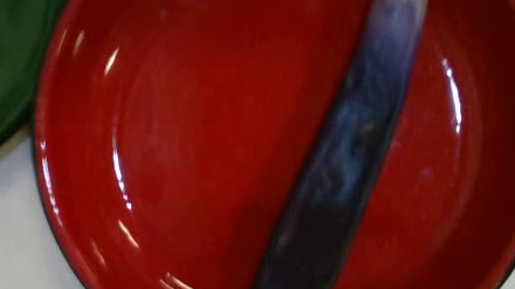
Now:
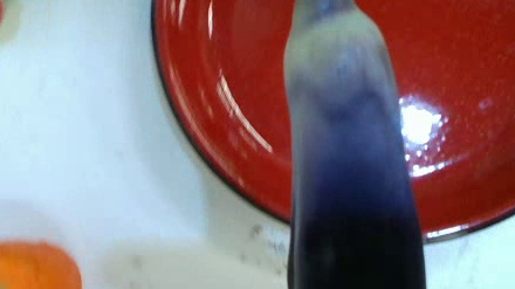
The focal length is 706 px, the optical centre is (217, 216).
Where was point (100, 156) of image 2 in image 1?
out of view
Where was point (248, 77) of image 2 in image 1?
[179, 240]
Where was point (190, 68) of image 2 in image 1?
[117, 257]
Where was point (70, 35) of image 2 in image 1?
out of view
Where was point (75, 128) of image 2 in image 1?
out of view
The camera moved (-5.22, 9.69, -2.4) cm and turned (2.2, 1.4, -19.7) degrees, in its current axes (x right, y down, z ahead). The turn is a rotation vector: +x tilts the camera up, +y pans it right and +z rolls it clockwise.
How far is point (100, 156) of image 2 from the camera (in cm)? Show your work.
Match in image 1: out of view, so can't triangulate
Depth by eye ≈ 41.6 cm
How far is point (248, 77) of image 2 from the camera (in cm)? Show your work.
Match in image 1: (179, 240)
Lens distortion: small
Corrected for the turn = (179, 240) rotated by (-2.2, -1.4, 19.7) degrees = (151, 250)
Parallax in y = 250 - 77 = 173 px
Pixels from centre = 250 - 216 = 34 px
Depth = (focal length * move down - pixels from centre * move ahead) / parallax = (706 * 9.69 - 34 * (-2.4)) / 173 = (6841.14 - (-81.6)) / 173 = 6922.74 / 173 = 40.0 cm
